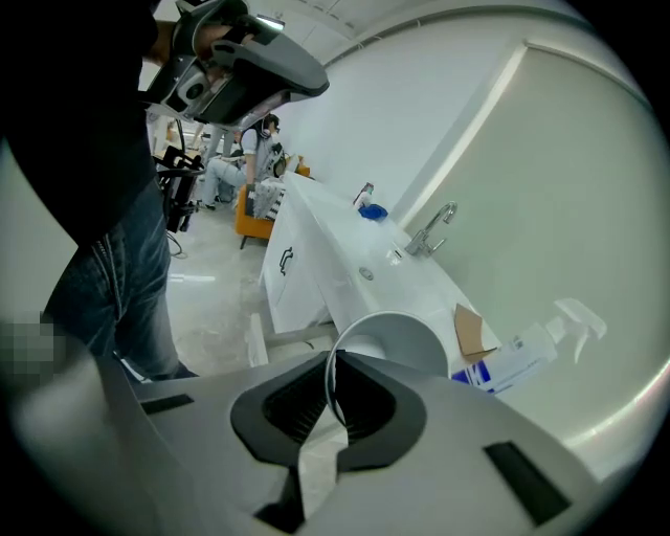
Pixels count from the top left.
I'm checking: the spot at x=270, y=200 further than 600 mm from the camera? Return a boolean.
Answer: true
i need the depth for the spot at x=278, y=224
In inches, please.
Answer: Looks like 30.3 in.
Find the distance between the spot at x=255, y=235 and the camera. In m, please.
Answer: Depth: 1.206 m.
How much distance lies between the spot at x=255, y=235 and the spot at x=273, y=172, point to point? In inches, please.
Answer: I get 25.2 in.
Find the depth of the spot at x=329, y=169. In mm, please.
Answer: Maybe 1311 mm.
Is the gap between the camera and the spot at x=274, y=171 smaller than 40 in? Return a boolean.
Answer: false
